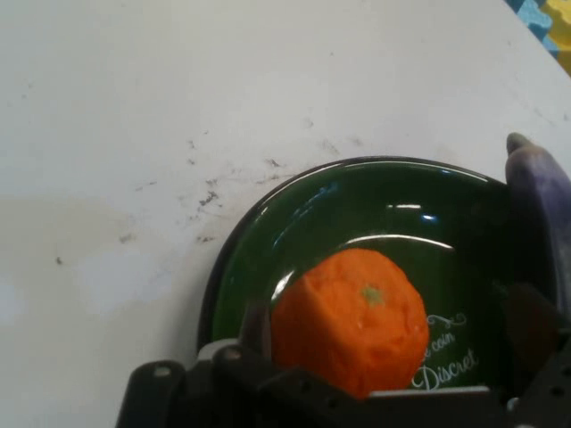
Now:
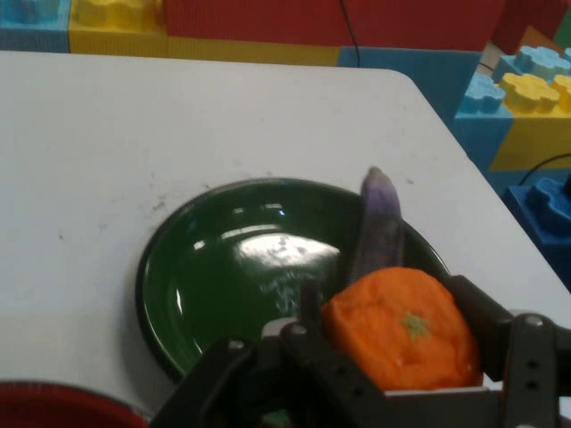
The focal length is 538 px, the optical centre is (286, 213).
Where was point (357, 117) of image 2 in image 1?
[455, 55]
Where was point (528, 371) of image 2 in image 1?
on the gripper
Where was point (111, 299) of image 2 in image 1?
hidden
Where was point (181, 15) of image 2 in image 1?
out of view
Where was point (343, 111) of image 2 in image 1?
[435, 45]
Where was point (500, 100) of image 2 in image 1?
[550, 33]
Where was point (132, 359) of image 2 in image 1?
out of view
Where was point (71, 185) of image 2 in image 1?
[68, 160]
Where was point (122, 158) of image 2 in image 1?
[142, 114]
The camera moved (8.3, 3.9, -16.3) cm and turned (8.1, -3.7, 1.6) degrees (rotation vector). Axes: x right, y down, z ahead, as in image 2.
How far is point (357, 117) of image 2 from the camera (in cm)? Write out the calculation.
Match in image 1: (455, 55)
Lens distortion: small
With the camera's turn undone = (455, 55) rotated by (-8.1, 3.7, -1.6) degrees = (485, 127)
Shift in x = 485 - 357 = 128 px
Pixels from centre = 485 - 286 = 199 px
Depth = (focal length × move right - pixels from centre × move ahead) / shift = (538 × 8.3 - 199 × (-16.3)) / 128 = (4465.4 - (-3243.7)) / 128 = 7709.1 / 128 = 60.2 cm
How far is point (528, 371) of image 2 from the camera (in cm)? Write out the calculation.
Match in image 1: it moves with the camera, so can't triangulate
Estimated depth ≈ 11.0 cm
